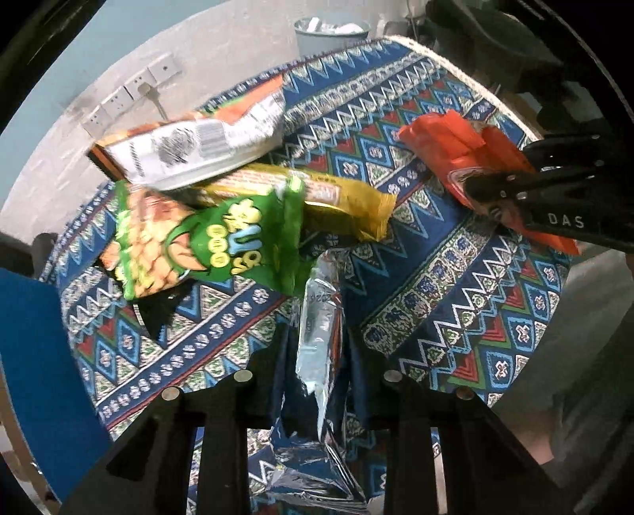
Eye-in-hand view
Comparing the green peanut bag located at column 206, row 245 with point column 320, row 383, the object at greater depth is the green peanut bag located at column 206, row 245.
From where the picture was taken, the white-backed orange bag located at column 190, row 150 is about 13.1 centimeters away.
Looking at the long yellow bar wrapper located at column 341, row 202 and the crinkled silver foil snack packet located at column 317, row 337, what sits nearer the lens is the crinkled silver foil snack packet.
The image puts point column 466, row 254 at a depth of 17.4 centimeters.
The depth of point column 203, row 361 is 16.1 centimeters.
The vector from point column 356, row 317 to the white-backed orange bag located at column 190, row 150 has a length of 16.1 centimeters.
